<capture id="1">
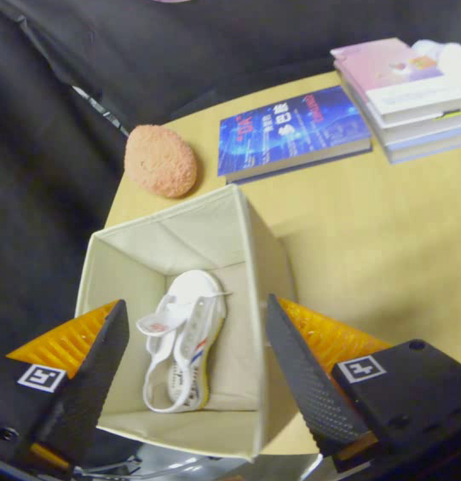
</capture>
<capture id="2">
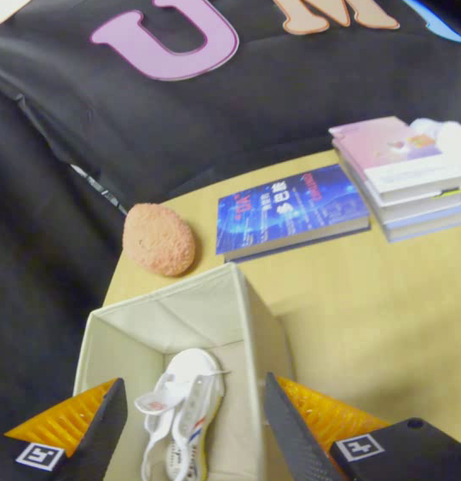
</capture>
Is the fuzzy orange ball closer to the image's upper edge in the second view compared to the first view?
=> No
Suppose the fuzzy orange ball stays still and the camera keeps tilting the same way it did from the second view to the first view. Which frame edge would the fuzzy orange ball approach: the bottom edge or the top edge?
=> The top edge
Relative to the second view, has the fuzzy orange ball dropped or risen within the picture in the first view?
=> Risen
